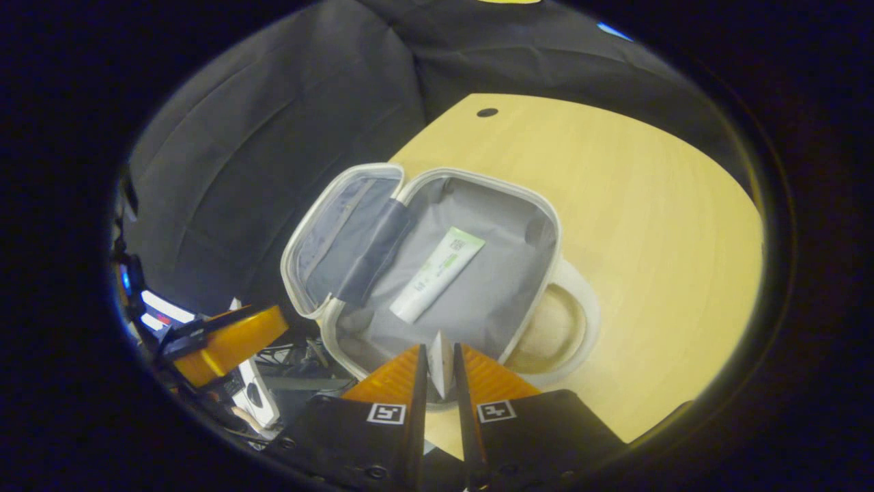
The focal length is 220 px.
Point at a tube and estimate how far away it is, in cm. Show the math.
Location: (437, 275)
Edge pixels: (422, 264), (449, 285)
Size in the image = √((449 - 422)² + (285 - 264)²) = 34 px
True size ≈ 4.2 cm
Distance from the camera = focal length · true size / size in the image = 220 · 4.2 / 34 = 27.2 cm
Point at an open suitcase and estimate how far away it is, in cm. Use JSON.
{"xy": [437, 179], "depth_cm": 28.0}
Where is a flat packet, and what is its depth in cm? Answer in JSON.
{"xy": [440, 362], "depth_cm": 11.7}
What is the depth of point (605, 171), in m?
0.242
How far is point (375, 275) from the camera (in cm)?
27.4
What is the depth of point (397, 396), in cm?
7.6
